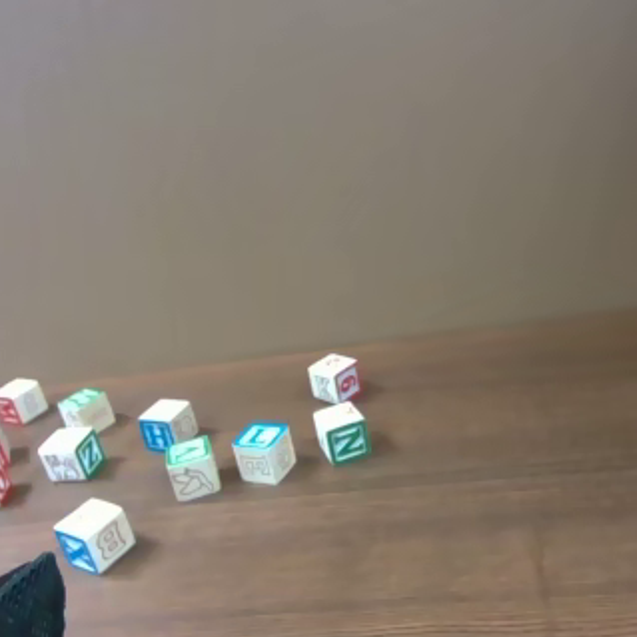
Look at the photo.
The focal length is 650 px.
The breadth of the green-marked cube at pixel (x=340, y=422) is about 0.035 m.
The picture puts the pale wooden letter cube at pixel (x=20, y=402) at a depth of 0.580 m.
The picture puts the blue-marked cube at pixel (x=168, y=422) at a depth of 0.492 m.
